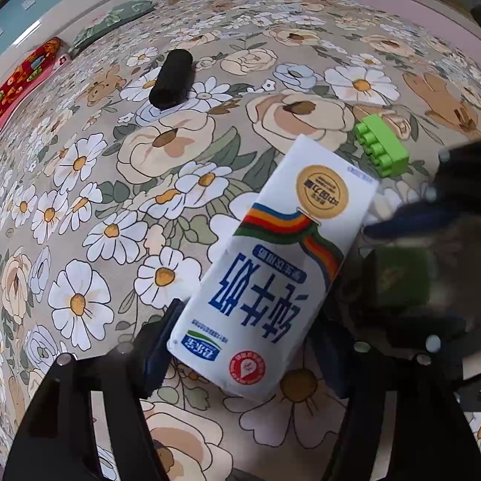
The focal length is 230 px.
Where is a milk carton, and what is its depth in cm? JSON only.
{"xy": [240, 330], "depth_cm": 8.3}
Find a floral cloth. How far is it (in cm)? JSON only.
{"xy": [104, 204], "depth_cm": 15.3}
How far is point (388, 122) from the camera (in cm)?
14.3
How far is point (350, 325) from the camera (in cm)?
10.9
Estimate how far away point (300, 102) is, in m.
0.160
